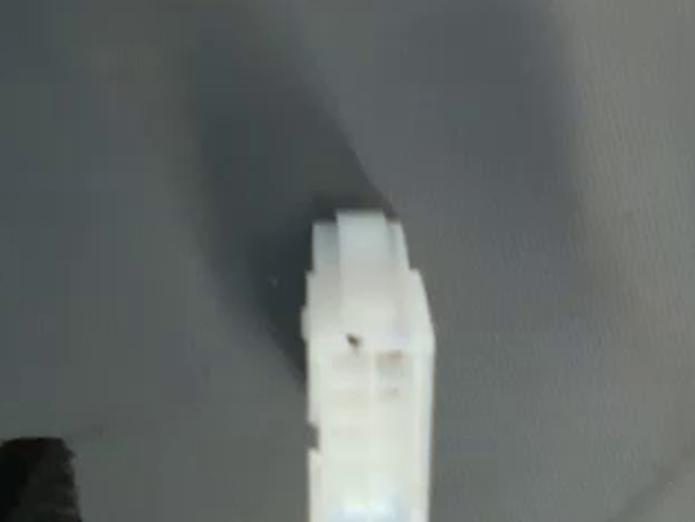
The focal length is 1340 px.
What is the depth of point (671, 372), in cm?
15.5
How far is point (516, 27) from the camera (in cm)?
13.6
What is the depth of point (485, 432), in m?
0.158
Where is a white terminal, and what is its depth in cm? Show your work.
Position in the image: (366, 379)
Edges: (309, 378), (433, 375)
Size in pixels = √((433 - 309)² + (378 - 375)²) = 124 px
True size ≈ 1.2 cm
Distance from the camera = focal length × true size / size in pixels = 1340 × 1.2 / 124 = 13.0 cm
